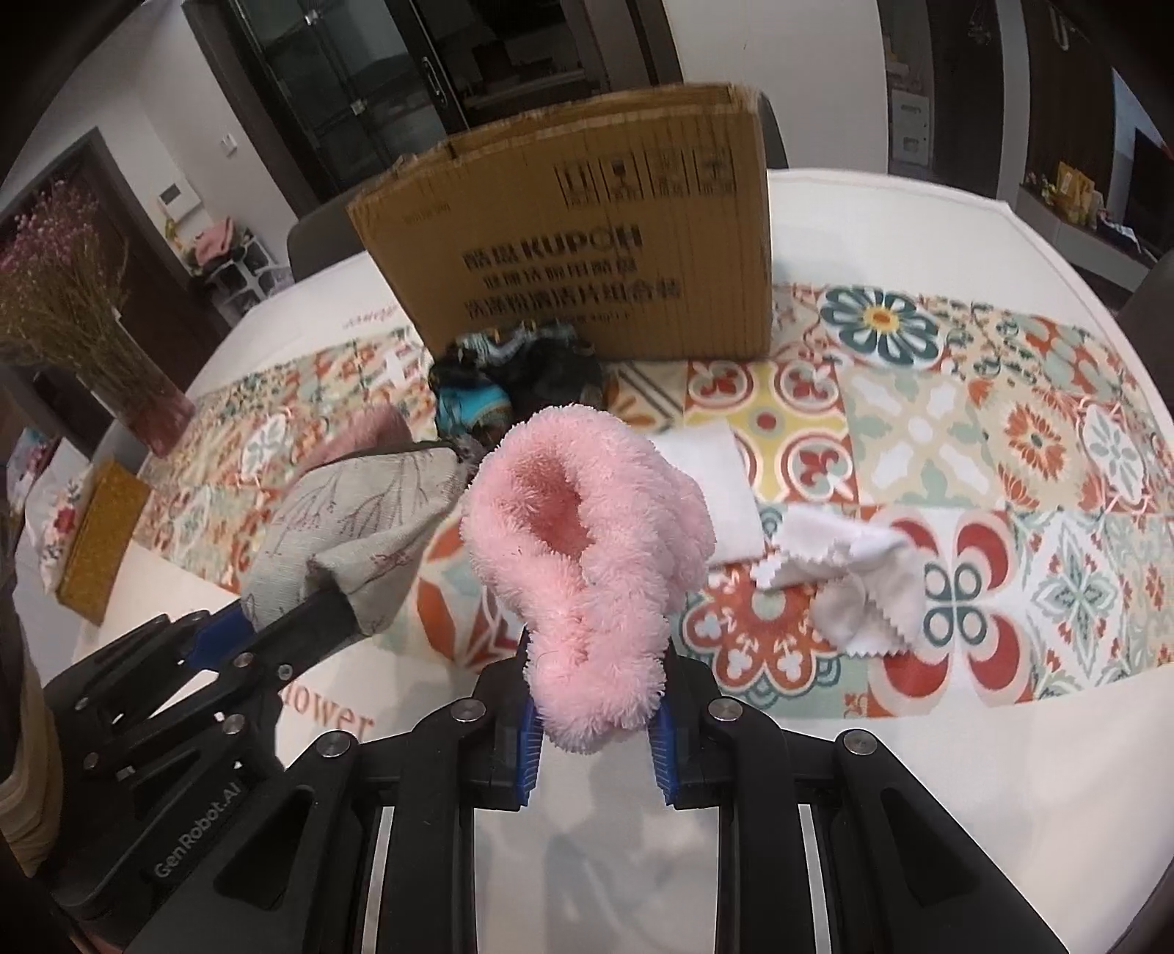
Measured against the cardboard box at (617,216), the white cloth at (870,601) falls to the right in the image.
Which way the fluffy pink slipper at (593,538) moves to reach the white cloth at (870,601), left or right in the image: right.
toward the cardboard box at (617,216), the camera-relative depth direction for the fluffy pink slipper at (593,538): farther
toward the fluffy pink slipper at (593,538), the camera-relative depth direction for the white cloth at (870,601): closer
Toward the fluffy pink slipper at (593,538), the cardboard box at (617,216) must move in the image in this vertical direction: down.
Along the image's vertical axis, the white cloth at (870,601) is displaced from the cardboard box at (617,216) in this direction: down.
